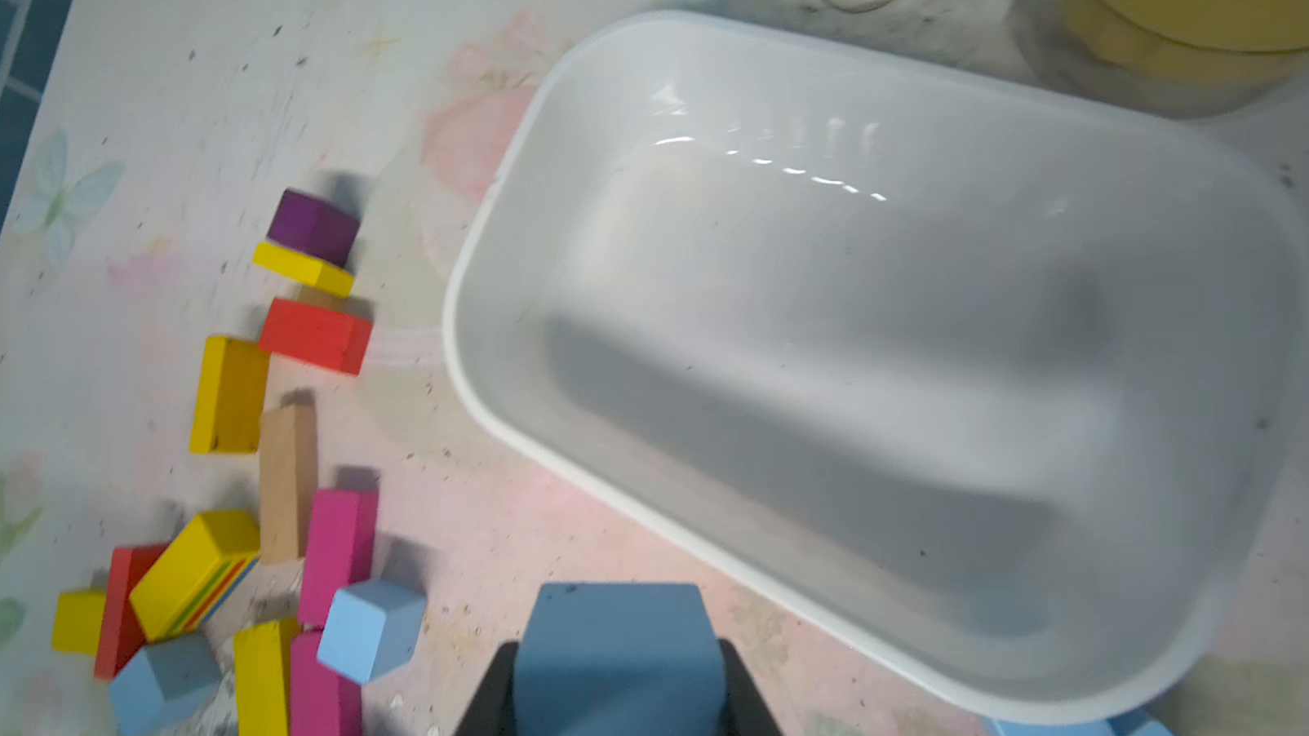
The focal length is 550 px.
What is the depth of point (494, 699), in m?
0.08
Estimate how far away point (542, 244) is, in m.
0.25
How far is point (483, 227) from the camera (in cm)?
22.1
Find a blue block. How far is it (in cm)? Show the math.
Pixel: (377, 611)
Endpoints: (328, 617), (414, 646)
Apparent span = √((414 − 328)² + (646 − 617)²) = 91 px
True span ≈ 4.1 cm
Distance from the camera = focal length × true span / apparent span = 550 × 4.1 / 91 = 24.8 cm
